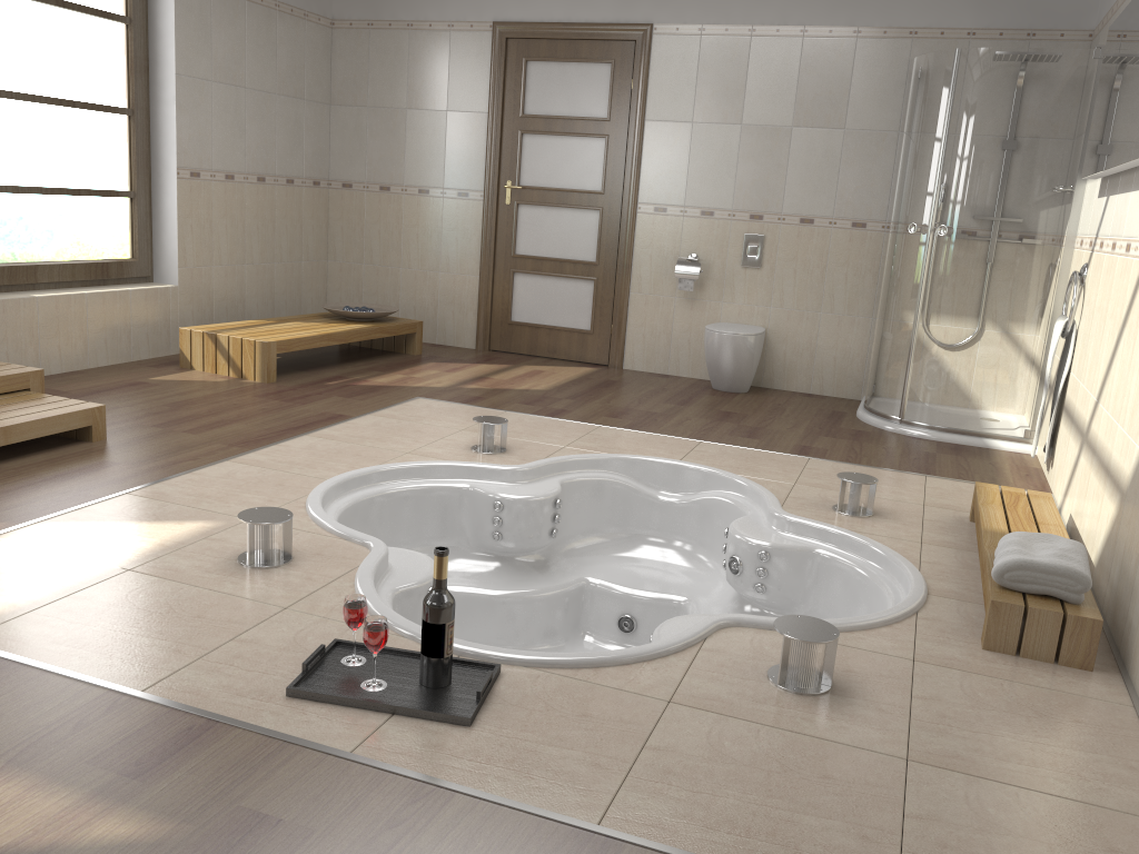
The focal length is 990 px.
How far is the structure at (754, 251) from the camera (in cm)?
604.5
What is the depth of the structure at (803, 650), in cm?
229.8
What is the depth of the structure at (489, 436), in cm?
416.3
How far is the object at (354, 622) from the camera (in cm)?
220.2
